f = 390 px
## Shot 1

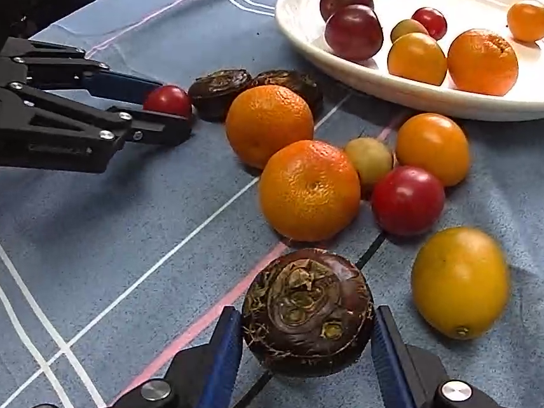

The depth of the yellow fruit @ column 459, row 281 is 123 mm.
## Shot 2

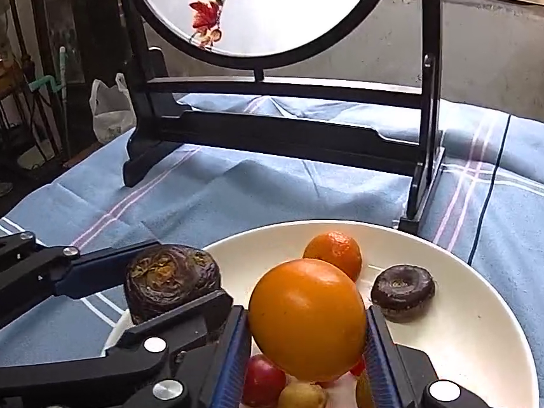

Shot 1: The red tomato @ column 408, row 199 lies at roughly 157 mm from the camera.
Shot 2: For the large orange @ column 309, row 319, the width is 34 mm.
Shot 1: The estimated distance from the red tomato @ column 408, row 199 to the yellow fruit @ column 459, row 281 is 45 mm.
